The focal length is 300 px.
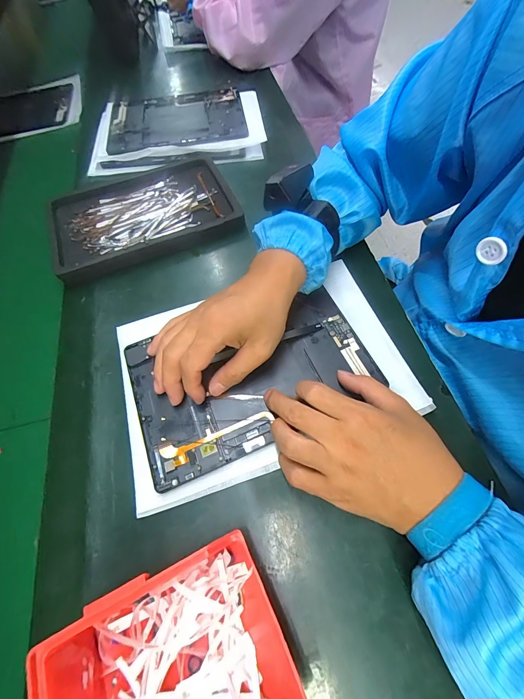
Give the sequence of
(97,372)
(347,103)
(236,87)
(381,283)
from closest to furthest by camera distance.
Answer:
(97,372) < (381,283) < (236,87) < (347,103)

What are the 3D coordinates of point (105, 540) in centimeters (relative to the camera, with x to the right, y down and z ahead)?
(-12.9, 15.6, 25.8)

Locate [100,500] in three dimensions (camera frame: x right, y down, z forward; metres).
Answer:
(-0.142, 0.131, 0.273)

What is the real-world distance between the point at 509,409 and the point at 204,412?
26.3cm

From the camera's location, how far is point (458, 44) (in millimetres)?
230

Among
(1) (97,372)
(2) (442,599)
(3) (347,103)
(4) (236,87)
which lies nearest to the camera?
(2) (442,599)

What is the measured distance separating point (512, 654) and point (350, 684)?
0.107 meters

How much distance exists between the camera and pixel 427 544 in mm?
214

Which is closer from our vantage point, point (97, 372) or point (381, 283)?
point (97, 372)

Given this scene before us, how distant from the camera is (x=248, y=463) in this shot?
27.9 centimetres

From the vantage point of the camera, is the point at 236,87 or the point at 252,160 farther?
the point at 236,87

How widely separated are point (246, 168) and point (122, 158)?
19.9cm

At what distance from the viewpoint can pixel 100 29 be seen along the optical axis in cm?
67.9

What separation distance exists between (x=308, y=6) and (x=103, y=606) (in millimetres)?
913

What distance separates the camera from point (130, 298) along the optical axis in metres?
0.367

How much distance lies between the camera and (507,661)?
0.577 ft

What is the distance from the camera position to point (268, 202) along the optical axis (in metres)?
0.304

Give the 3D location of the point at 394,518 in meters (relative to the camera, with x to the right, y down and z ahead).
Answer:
(0.096, 0.121, 0.229)

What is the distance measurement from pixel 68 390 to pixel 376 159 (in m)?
0.400

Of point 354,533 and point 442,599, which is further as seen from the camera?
point 354,533

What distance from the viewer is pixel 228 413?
0.980 ft

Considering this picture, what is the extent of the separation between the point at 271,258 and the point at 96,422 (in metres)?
0.237

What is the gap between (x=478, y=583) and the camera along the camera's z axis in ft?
0.630
